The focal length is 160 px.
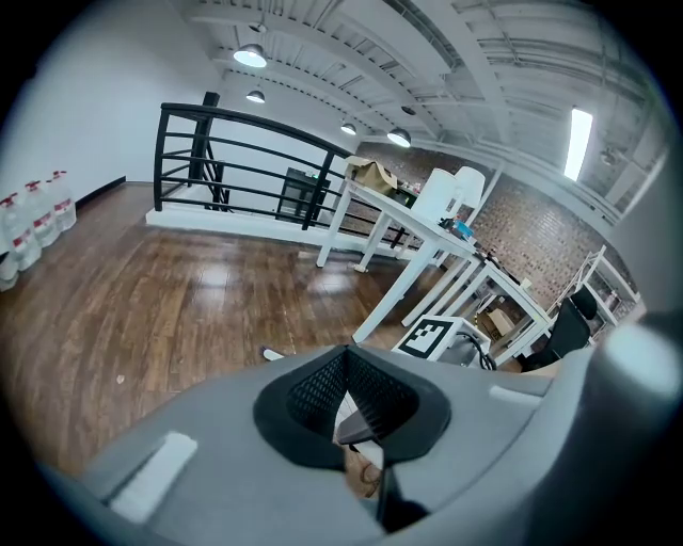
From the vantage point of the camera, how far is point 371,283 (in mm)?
1551

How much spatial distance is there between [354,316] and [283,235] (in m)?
1.03

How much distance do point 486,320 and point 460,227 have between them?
1752 millimetres

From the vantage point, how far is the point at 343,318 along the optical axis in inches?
40.84

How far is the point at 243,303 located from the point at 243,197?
4.67m

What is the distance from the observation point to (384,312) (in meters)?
0.78

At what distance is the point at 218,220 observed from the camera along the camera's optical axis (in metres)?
1.17

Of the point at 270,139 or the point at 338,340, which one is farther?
the point at 270,139

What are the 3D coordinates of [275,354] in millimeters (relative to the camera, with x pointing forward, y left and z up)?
(668, 311, -406)

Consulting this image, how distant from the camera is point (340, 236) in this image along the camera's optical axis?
1.89 m

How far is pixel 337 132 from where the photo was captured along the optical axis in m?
4.84

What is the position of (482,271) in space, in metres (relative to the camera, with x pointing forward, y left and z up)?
(0.895, -0.952, -0.025)

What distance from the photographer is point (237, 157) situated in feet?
11.99

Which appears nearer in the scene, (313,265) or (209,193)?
(313,265)

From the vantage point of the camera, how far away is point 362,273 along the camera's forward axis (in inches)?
63.83

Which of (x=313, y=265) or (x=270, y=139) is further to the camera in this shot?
(x=270, y=139)

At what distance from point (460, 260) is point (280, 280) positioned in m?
1.20

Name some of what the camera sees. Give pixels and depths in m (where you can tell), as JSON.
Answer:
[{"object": "white bench", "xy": [428, 229], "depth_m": 0.577}, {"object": "black rail", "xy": [245, 159], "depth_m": 3.818}, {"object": "ceiling lamps", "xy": [250, 54]}]
